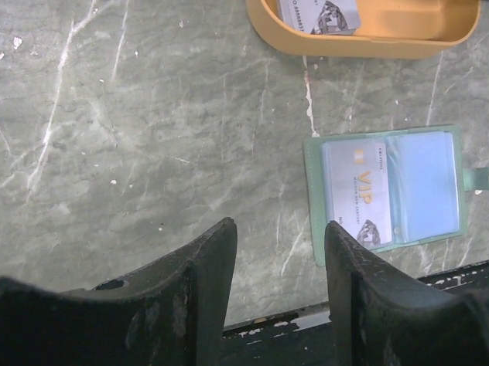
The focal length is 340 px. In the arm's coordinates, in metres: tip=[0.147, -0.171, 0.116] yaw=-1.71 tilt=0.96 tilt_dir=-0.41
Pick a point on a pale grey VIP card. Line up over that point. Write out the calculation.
Pale grey VIP card: pixel (355, 157)
Where the gripper would land: (233, 212)
Gap right in the image ~ 0.096 m
Gap up in the image ~ 0.045 m
Image right, in the arm's axes = (cos(yaw), sin(yaw)) = (cos(-1.71), sin(-1.71)) = (-0.139, -0.990)
Image up, in the arm's axes = (-sin(yaw), cos(yaw)) = (0.990, -0.139)
Move = gap right * image right + gap up * image up = 0.096 * (-0.139, -0.990) + 0.045 * (0.990, -0.139) = (0.031, -0.101) m
Goal = tip + move = (0.147, -0.171) + (0.031, -0.101) = (0.178, -0.272) m
Length of the move = sqrt(0.031**2 + (-0.101)**2) = 0.106 m
Already lined up (within 0.02 m)? 0.106 >= 0.02, so no
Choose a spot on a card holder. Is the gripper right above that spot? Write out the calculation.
Card holder: pixel (396, 169)
Where the gripper would land: (233, 212)
Gap right in the image ~ 0.137 m
Gap up in the image ~ 0.037 m
Image right, in the arm's axes = (cos(yaw), sin(yaw)) = (cos(-1.71), sin(-1.71)) = (-0.139, -0.990)
Image up, in the arm's axes = (-sin(yaw), cos(yaw)) = (0.990, -0.139)
Move = gap right * image right + gap up * image up = 0.137 * (-0.139, -0.990) + 0.037 * (0.990, -0.139) = (0.018, -0.141) m
Goal = tip + move = (0.147, -0.171) + (0.018, -0.141) = (0.165, -0.312) m
Length of the move = sqrt(0.018**2 + (-0.141)**2) = 0.142 m
Lined up (within 0.02 m)? 0.142 >= 0.02, so no
